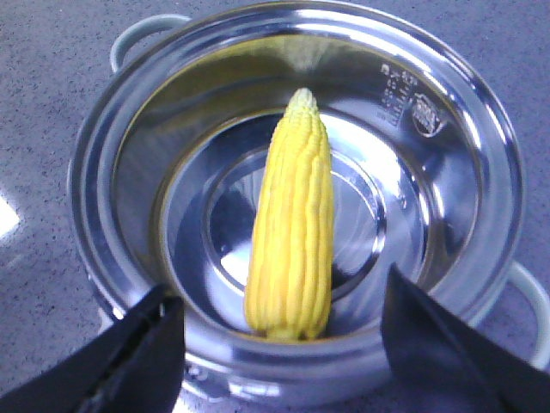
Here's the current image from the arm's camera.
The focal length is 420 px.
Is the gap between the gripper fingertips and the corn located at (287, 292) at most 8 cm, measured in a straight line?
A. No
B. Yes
A.
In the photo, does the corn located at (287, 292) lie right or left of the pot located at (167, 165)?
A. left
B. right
B.
